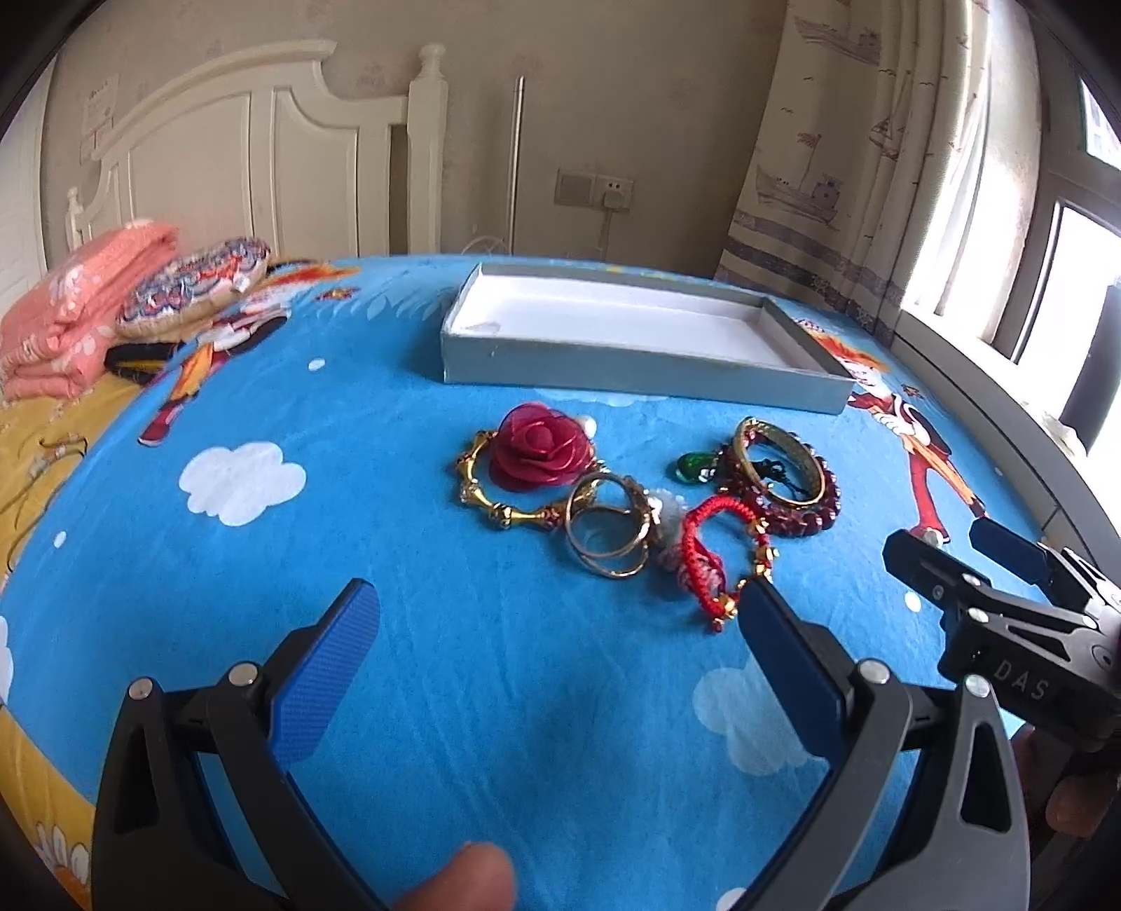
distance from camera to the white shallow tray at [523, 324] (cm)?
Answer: About 33.2 cm.
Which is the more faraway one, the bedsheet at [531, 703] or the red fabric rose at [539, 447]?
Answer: That would be the red fabric rose.
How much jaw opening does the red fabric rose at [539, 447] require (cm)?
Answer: 4.6 cm, roughly.
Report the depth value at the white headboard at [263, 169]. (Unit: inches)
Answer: The camera is 27.5 in from the white headboard at [263, 169].
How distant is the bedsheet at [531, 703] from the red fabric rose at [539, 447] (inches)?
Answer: It comes to 4.3 in.
